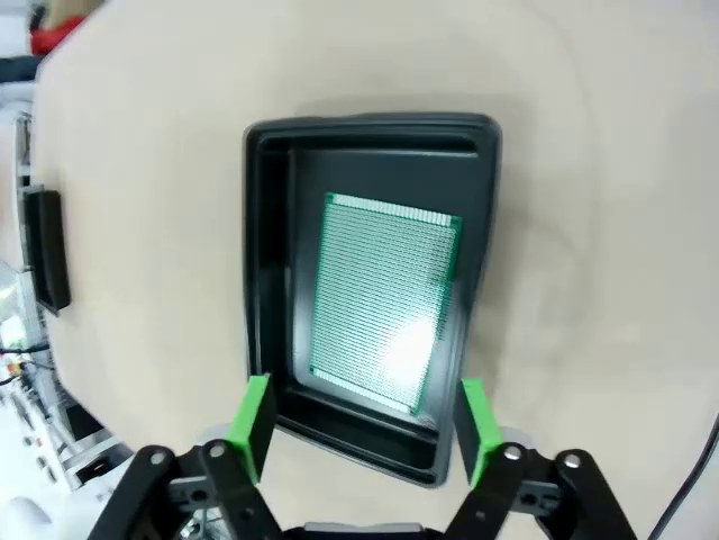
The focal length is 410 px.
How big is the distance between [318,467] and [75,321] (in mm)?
445

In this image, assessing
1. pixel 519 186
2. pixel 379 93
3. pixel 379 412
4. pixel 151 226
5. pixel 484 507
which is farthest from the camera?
pixel 151 226

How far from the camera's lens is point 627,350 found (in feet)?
0.54

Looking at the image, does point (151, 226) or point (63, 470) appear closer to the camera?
point (151, 226)

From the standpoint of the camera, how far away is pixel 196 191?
28.9cm

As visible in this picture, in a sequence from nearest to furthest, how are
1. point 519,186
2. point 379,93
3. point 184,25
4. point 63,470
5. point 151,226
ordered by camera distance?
point 519,186
point 379,93
point 184,25
point 151,226
point 63,470

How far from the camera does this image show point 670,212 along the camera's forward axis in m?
0.14

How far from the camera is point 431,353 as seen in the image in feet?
0.71

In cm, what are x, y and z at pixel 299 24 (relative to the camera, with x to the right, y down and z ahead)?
(-3.8, -16.1, 21.4)

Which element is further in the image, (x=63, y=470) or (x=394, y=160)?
(x=63, y=470)

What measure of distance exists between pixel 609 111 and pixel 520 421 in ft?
0.54

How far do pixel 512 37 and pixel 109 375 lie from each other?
1.842 feet

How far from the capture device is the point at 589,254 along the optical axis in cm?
16.7

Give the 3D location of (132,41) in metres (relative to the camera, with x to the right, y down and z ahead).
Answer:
(-0.230, -0.241, 0.307)

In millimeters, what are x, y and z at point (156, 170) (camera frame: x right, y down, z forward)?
(-177, -96, 311)

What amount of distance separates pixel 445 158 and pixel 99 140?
387 mm

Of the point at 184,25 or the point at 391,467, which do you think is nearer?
the point at 391,467

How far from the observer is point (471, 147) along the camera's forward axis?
177 mm

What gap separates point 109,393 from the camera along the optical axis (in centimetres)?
47.0

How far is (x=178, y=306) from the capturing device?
0.33m

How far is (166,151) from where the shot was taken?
30.0 centimetres

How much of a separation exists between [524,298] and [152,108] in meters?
0.33
